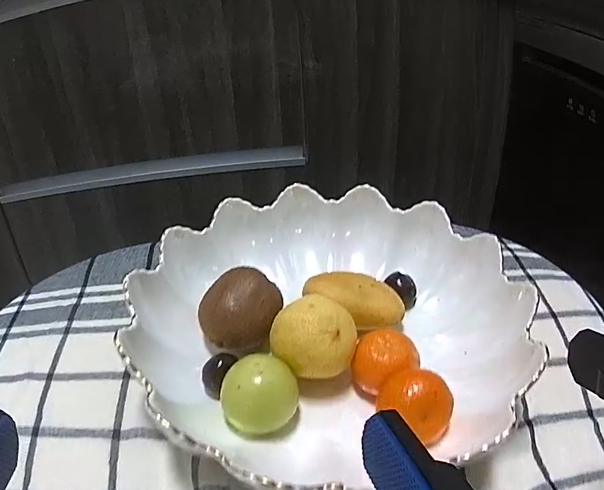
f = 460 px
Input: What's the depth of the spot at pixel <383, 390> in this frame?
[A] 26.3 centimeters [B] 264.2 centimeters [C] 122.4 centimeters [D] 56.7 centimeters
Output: A
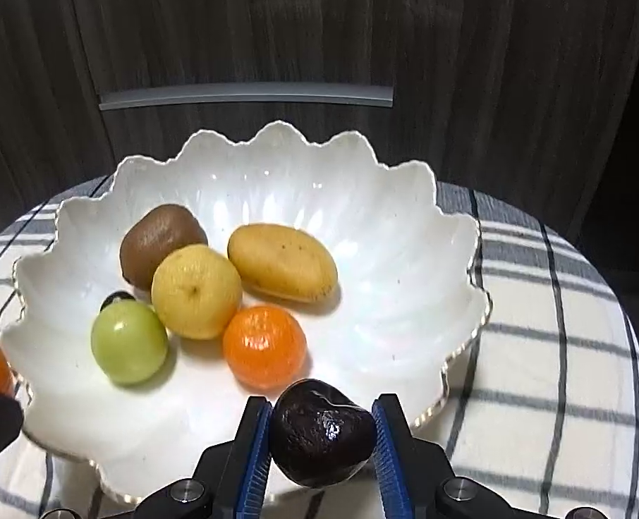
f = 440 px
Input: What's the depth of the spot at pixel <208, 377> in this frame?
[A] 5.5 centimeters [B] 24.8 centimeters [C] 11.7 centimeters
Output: B
